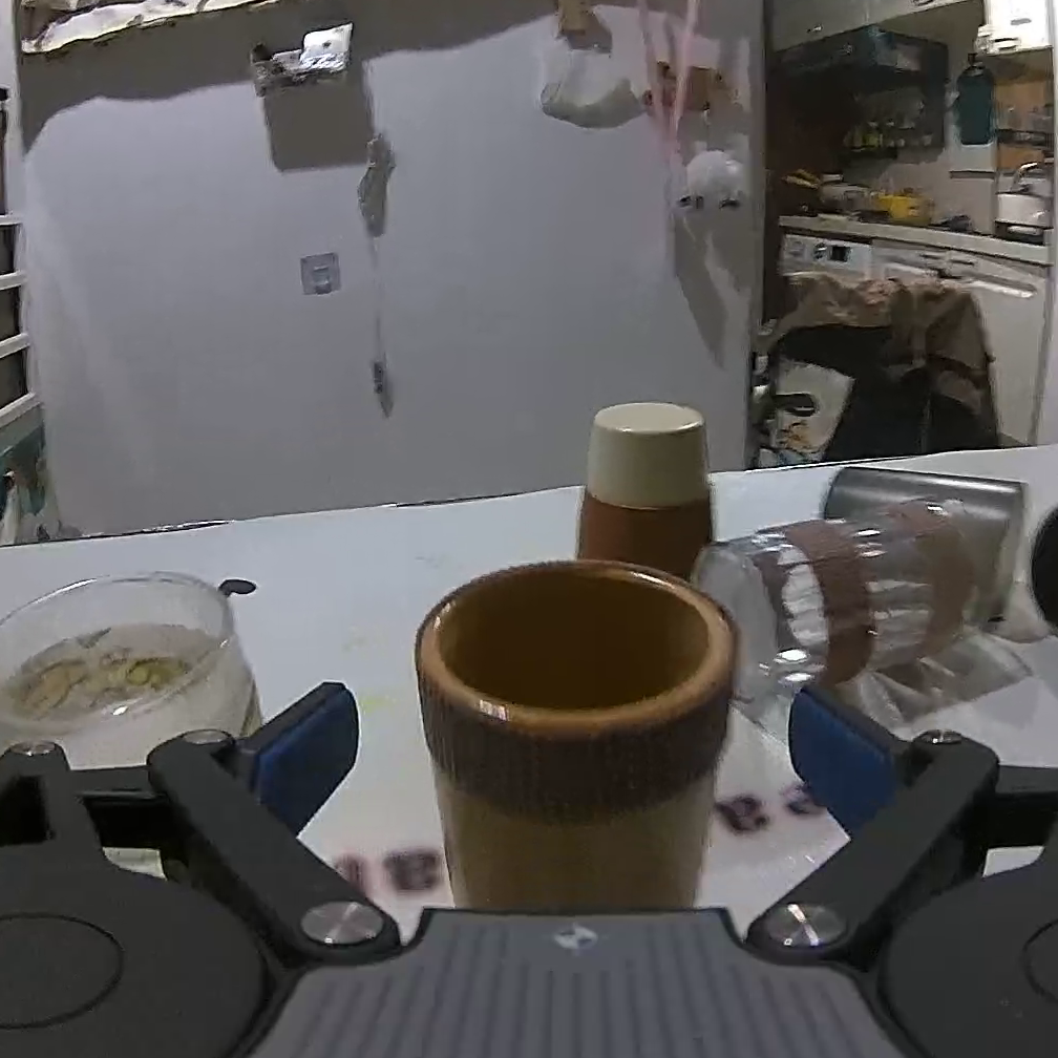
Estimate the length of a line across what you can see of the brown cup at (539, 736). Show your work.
True span ≈ 6.5 cm
Opposite edges: (426, 739), (728, 733)
Span in pixels = √((728 − 426)² + (739 − 733)²) = 302 px
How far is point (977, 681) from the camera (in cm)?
33.6
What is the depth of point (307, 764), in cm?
11.5
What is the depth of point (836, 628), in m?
0.300
